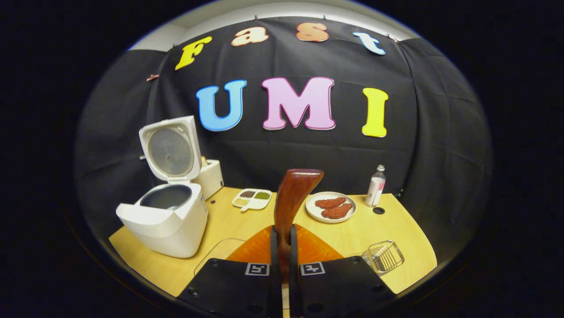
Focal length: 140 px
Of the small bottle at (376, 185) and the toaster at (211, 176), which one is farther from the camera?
the toaster
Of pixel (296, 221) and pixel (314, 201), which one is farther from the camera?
pixel (314, 201)
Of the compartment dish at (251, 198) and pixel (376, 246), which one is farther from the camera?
the compartment dish at (251, 198)
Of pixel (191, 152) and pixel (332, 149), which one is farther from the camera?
pixel (332, 149)
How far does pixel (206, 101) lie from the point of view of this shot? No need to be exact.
approximately 26 in
